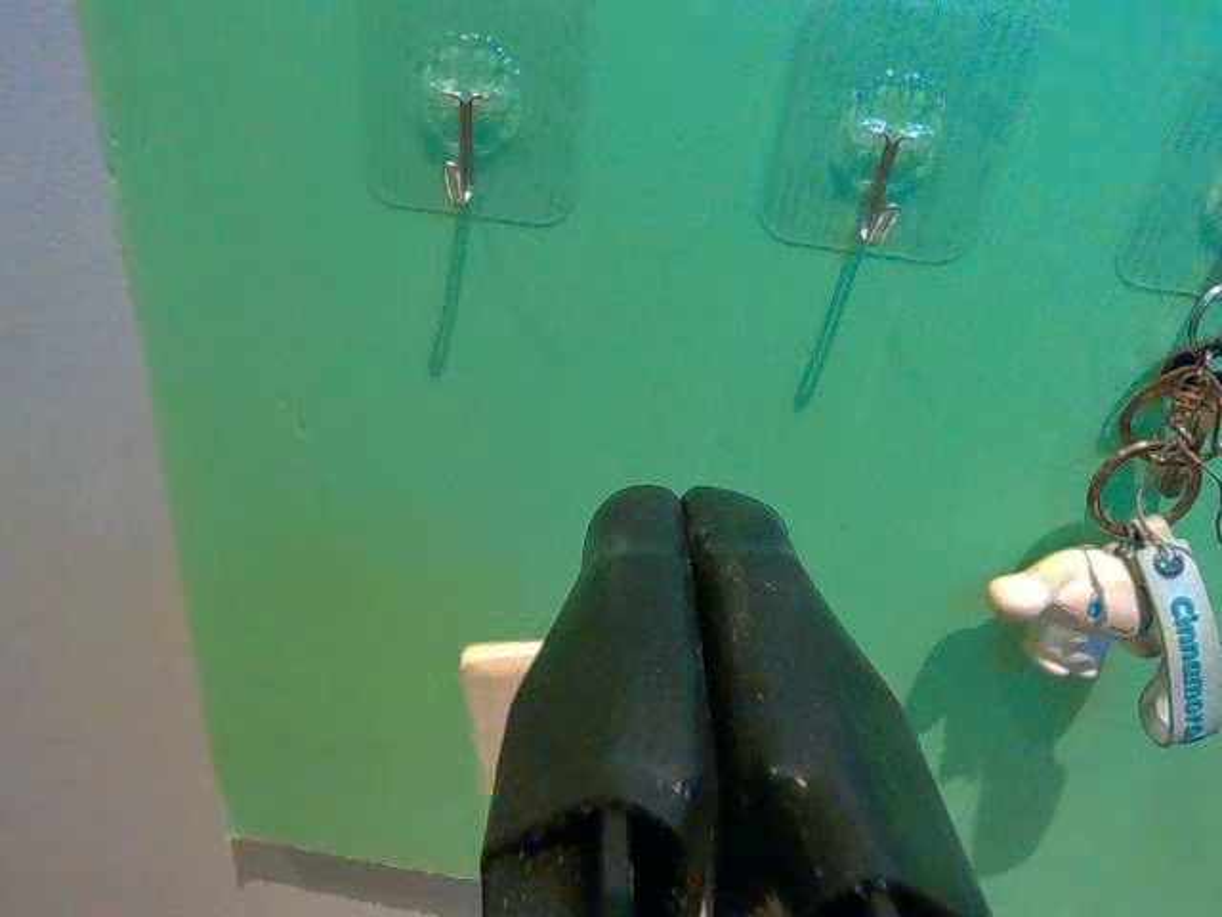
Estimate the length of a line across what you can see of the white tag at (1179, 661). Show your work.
True size ≈ 6.0 cm
Endpoints: (1176, 539), (1181, 743)
Size in the image = sqrt((1181 - 1176)^2 + (743 - 539)^2) = 204 px
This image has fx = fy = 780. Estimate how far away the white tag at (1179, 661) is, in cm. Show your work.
Distance from the camera = focal length * true size / size in the image = 780 * 6.0 / 204 = 22.9 cm
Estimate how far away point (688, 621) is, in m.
0.070
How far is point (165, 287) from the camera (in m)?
0.217
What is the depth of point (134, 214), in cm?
20.9
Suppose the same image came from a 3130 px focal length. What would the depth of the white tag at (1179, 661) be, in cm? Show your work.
Distance from the camera = focal length * true size / size in the image = 3130 * 6.0 / 204 = 92.1 cm
